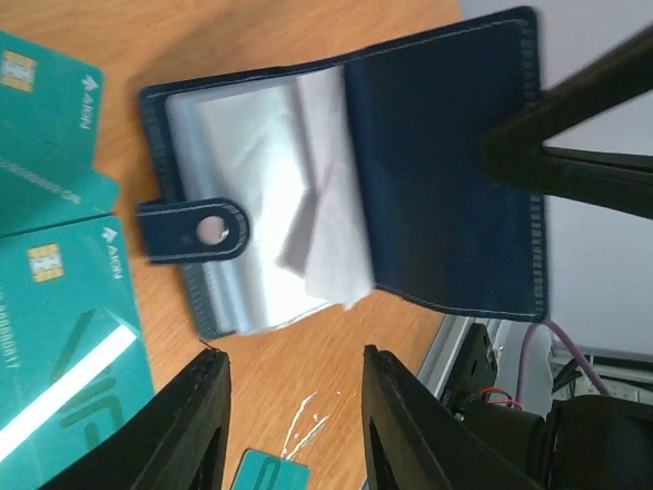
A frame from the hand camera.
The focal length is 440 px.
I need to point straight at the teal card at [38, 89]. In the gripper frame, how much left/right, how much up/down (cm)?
The sideways and vertical offset from the gripper's axis to the teal card at [38, 89] is 8.3 centimetres left and 4.9 centimetres up.
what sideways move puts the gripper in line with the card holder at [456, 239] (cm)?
The left/right gap between the gripper fingers and the card holder at [456, 239] measures 5.6 centimetres right.
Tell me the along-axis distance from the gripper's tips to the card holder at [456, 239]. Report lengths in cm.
Looking down the gripper's axis, the fingertips are behind the card holder at [456, 239] by 6.4 centimetres.
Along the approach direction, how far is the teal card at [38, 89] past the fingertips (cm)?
Depth-wise, along the approach, the teal card at [38, 89] lies in front of the fingers by 6.9 centimetres.
